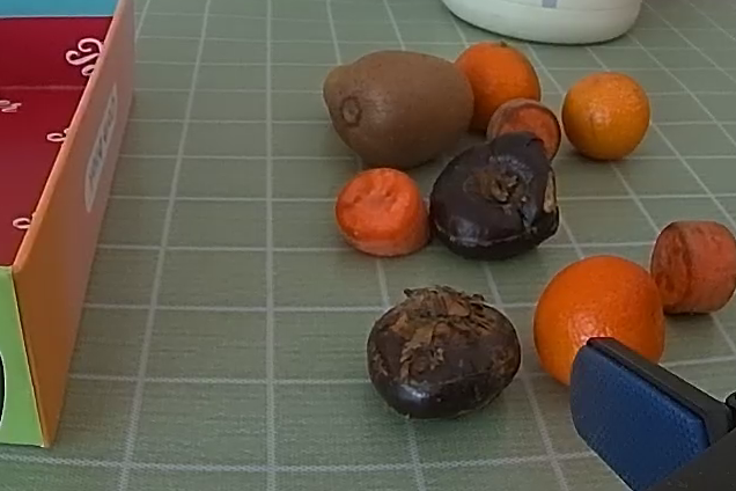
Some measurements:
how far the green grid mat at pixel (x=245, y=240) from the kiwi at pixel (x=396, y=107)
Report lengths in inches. Looks like 3.1 inches.
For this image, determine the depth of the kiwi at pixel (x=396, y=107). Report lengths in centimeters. Estimated at 33.3 centimeters.
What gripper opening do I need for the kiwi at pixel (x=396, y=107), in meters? It's about 0.059 meters across.
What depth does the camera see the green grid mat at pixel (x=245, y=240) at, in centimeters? I'd estimate 30.7 centimeters.
